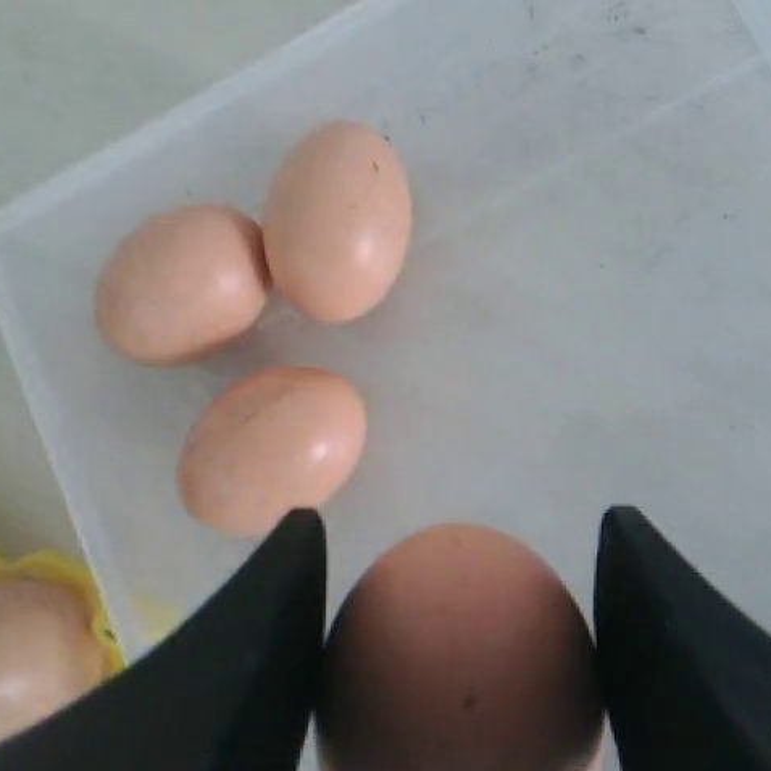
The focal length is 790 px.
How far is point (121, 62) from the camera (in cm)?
28.9
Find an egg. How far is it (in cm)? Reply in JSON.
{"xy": [339, 210], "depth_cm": 21.6}
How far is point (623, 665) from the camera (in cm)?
9.8
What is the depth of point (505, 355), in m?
0.251
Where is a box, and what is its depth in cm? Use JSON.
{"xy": [681, 200], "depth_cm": 24.7}
